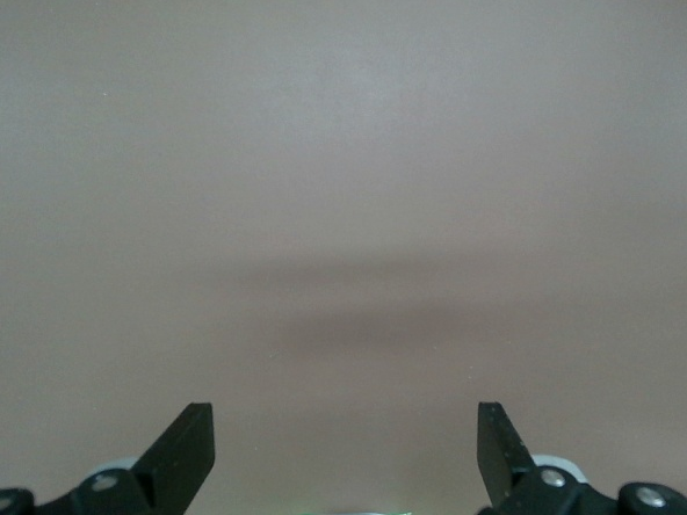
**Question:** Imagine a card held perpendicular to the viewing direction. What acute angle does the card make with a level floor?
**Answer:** About 13 deg

